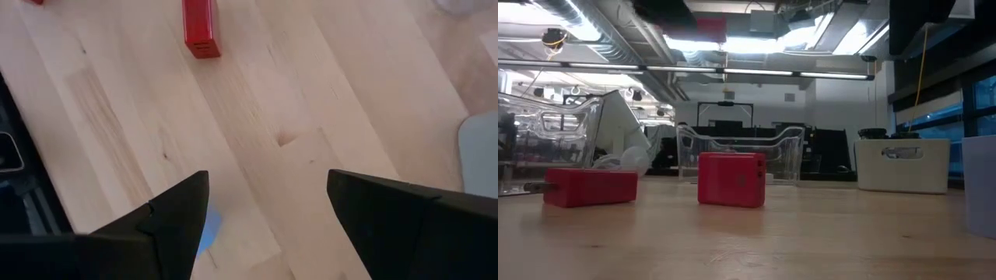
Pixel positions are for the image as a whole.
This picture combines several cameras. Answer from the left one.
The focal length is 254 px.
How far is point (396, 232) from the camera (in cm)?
6.6
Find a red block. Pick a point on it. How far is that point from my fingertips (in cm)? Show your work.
Where the fingertips would meet: pixel (272, 183), depth ~ 10.9 cm
Red block: pixel (200, 27), depth ~ 22.6 cm
Forward = object depth - fingertip depth = 22.6 - 10.9 = 11.7 cm
Right of the fingertips ~ -5.2 cm
Down from the fingertips ~ -11.9 cm
Straight-line distance = sqrt(forward**2 + right**2 + down**2) = sqrt(11.7**2 + (-5.2)**2 + (-11.9)**2) = 17.5 cm
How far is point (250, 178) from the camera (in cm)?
26.3
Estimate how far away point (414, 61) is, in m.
0.261
